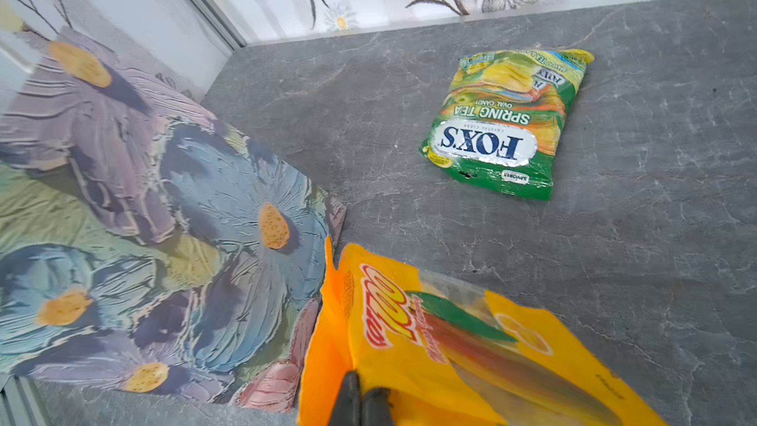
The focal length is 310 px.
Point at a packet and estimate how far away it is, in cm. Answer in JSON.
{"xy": [497, 127], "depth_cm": 29.4}
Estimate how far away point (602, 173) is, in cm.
27.3
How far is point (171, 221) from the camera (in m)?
0.179
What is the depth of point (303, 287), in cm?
29.1
